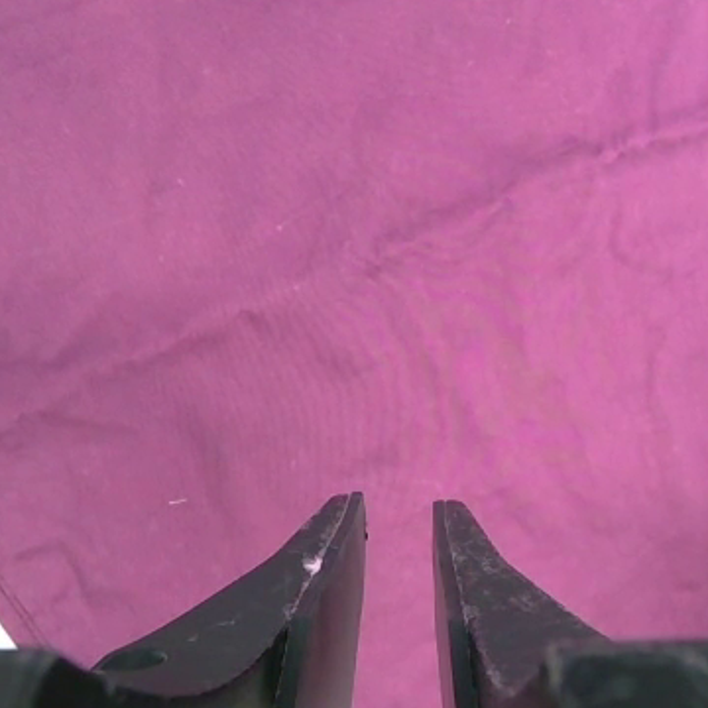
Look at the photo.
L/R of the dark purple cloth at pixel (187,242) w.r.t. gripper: Left
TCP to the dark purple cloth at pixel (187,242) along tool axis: 15.4 centimetres
